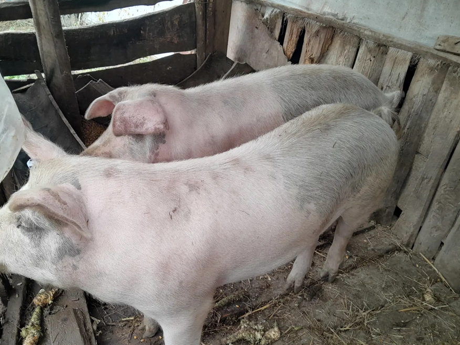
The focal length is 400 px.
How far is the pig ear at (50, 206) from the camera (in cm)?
72.7
